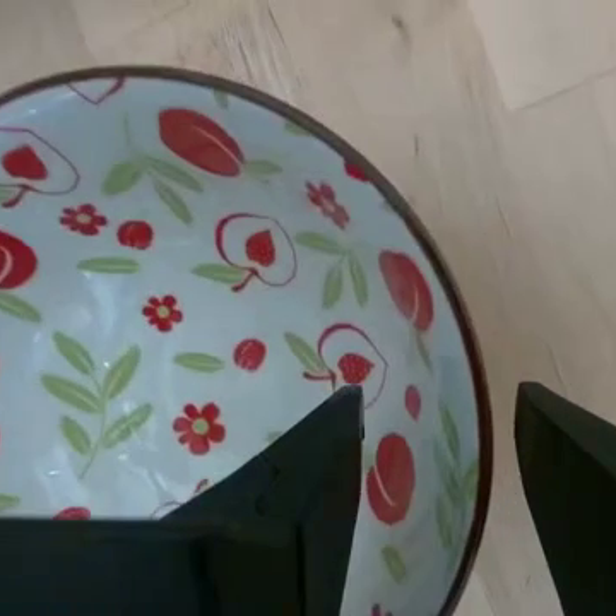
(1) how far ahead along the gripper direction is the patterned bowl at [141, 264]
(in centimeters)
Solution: Still 2.8 centimeters.
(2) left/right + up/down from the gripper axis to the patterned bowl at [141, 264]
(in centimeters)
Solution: Move 6.6 centimeters left and 2.1 centimeters up.
